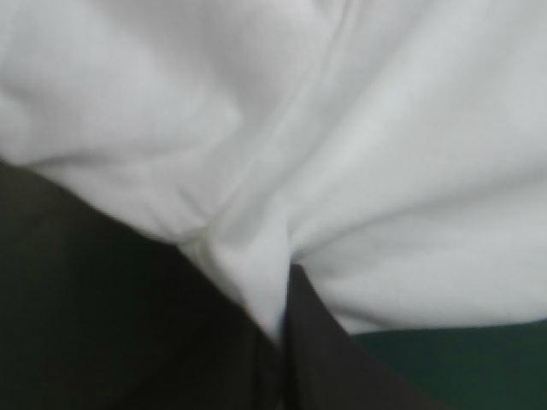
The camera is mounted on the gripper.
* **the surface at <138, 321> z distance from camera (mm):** 109
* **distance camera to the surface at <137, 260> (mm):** 105
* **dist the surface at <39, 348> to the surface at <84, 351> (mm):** 11
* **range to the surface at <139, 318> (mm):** 109
